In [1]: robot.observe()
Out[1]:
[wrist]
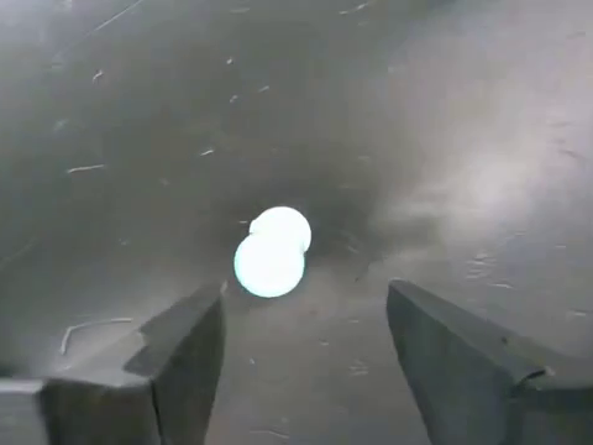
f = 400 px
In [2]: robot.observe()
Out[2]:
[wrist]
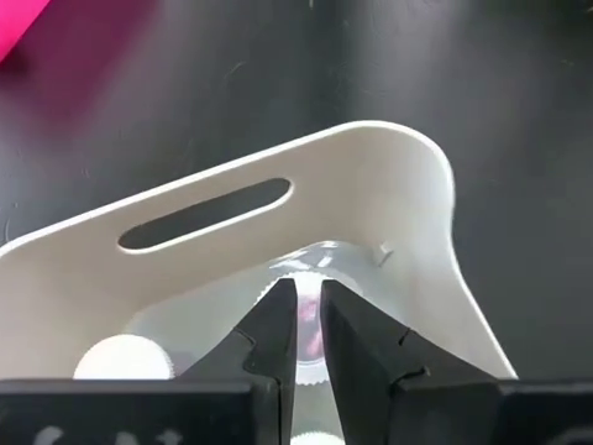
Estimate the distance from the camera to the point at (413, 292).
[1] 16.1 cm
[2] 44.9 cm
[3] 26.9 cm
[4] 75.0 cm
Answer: 1
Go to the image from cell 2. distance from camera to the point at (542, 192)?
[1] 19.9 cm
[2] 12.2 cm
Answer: 1
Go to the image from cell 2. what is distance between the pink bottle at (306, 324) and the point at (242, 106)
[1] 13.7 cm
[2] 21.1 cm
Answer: 1
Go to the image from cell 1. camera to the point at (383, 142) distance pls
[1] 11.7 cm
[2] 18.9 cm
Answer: 2
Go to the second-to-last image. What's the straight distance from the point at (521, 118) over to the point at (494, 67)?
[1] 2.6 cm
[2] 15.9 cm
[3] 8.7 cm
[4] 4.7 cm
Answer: 1
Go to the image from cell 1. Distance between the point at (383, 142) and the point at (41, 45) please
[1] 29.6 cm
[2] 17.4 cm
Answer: 2
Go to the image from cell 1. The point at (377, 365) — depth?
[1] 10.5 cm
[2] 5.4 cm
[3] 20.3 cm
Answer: 3
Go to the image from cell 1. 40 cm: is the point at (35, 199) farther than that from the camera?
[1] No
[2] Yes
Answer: 1
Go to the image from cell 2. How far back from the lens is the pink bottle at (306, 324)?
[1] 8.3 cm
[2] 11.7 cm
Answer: 2
